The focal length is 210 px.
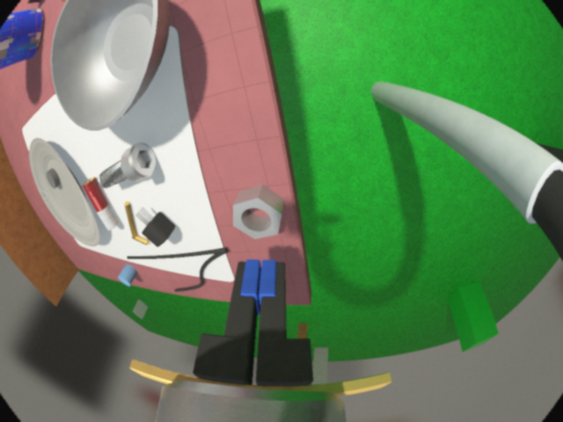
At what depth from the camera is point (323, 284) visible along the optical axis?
1505mm

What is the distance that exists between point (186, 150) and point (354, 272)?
1.443 metres

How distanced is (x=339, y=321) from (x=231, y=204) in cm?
221.5

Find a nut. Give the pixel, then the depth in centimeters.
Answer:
[253,221], 18.2 centimeters

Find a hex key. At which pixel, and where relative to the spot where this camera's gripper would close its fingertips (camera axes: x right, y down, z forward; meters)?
(133, 225), offset (-0.173, -0.022, 0.079)

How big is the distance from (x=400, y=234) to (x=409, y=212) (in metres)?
0.169

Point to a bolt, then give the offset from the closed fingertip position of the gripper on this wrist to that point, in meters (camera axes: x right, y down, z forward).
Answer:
[129, 166], offset (-0.106, -0.075, -0.006)

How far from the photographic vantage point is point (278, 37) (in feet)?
1.951

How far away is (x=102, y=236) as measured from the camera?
25.7 centimetres

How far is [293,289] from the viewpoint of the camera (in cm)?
26.3

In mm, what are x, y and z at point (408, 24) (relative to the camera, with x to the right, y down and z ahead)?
(493, -726, 464)

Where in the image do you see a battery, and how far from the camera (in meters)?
(100, 203), 0.186 meters

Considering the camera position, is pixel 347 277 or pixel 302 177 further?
pixel 347 277

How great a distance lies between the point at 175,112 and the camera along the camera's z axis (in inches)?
5.22

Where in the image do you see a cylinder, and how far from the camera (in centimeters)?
[127, 274], 28.9 centimeters

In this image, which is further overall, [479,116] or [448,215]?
[448,215]

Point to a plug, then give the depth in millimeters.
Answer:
(156, 227), 182 millimeters

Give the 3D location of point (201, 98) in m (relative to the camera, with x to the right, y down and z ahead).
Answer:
(-0.057, -0.081, 0.127)

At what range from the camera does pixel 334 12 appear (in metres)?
0.503

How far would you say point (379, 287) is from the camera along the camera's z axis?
1.483 metres

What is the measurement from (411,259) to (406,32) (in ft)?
4.430

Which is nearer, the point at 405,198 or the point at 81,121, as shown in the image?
the point at 81,121

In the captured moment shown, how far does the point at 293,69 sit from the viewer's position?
674 mm
